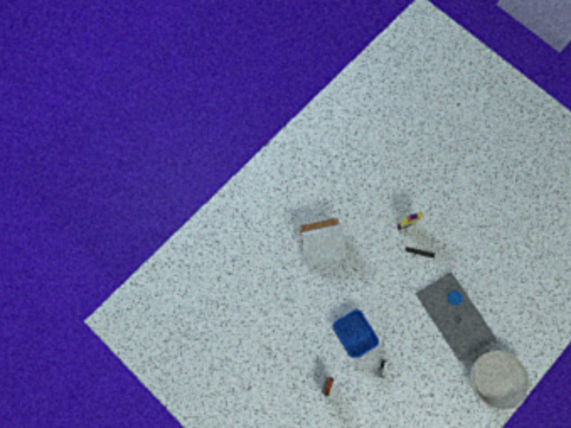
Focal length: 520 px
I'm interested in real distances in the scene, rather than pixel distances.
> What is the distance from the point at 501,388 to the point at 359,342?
0.281 m.
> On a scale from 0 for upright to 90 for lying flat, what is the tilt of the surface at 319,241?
37 deg.
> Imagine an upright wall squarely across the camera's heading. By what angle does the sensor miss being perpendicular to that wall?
16 deg.
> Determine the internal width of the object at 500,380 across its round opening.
0.102 m.
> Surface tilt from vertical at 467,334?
90 deg.
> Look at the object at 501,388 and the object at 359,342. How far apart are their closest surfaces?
0.177 m.
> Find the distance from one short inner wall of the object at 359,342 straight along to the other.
0.075 m.
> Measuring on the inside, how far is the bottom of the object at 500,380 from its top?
0.036 m.
